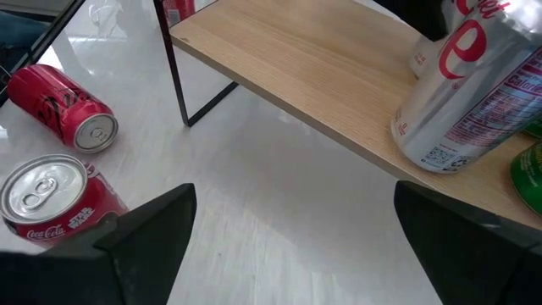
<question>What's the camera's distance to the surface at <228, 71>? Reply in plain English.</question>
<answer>The depth is 24.9 cm.</answer>
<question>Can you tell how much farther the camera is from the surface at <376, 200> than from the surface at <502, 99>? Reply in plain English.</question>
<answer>Close to 21.3 cm.</answer>
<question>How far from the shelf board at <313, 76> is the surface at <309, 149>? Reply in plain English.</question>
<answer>They're about 15.1 cm apart.</answer>
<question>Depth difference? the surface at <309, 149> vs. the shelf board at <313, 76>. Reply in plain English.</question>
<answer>Around 13.6 cm deeper.</answer>
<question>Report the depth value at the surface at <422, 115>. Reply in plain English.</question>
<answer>Approximately 18.1 cm.</answer>
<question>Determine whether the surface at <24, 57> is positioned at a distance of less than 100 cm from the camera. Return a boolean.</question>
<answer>true</answer>
